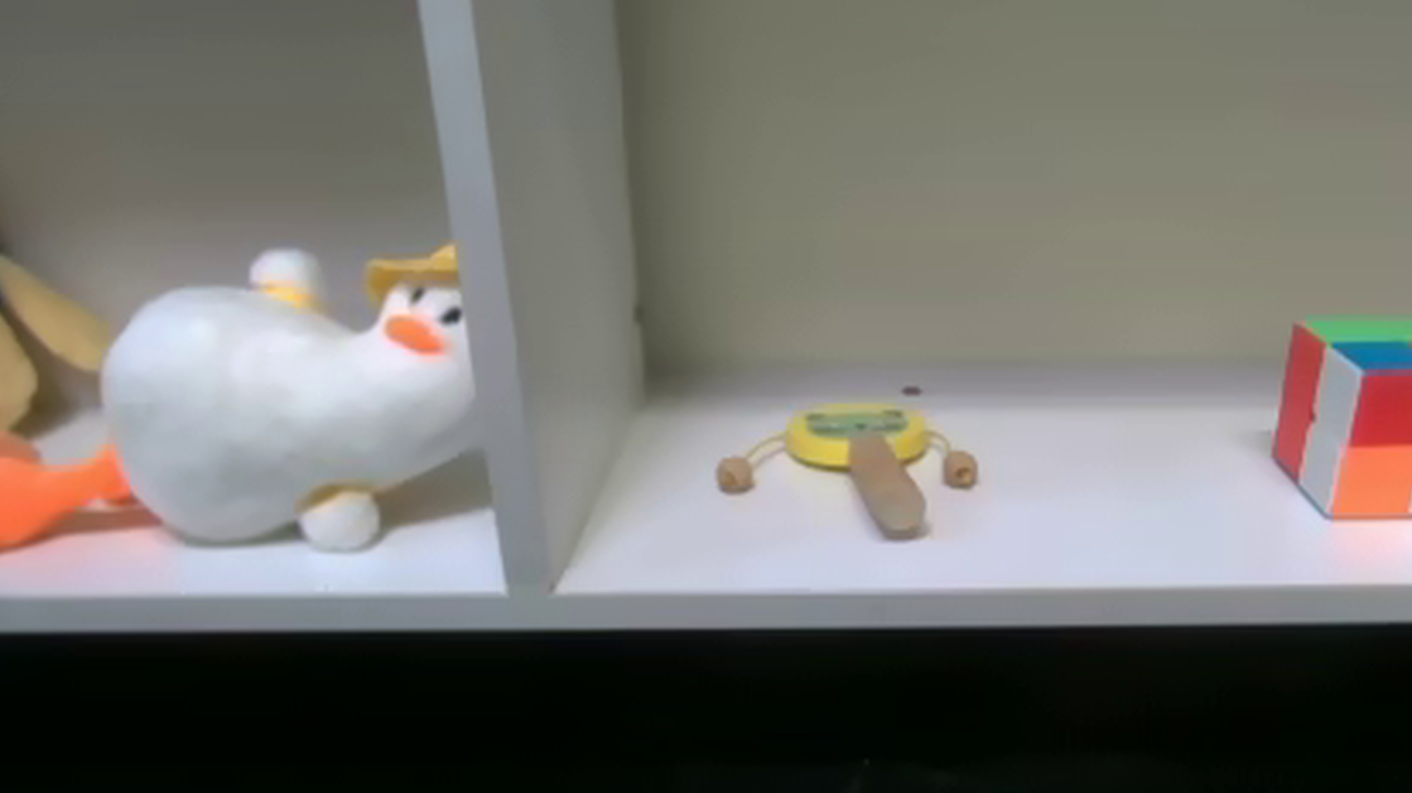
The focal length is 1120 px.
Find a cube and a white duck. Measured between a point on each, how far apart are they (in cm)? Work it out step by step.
Cube: pixel (1400, 418), depth ≈ 33.2 cm
White duck: pixel (261, 418), depth ≈ 32.4 cm
Difference across the image ≈ 33.5 cm
Depth difference = 33.2 - 32.4 = 0.8 cm
Straight-line distance = √(difference across the image² + depth difference²) = √(33.5² + 0.8²) = 33.5 cm
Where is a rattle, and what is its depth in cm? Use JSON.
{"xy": [859, 456], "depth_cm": 38.4}
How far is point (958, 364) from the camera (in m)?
0.483
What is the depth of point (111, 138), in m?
0.406
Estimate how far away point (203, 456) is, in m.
0.326
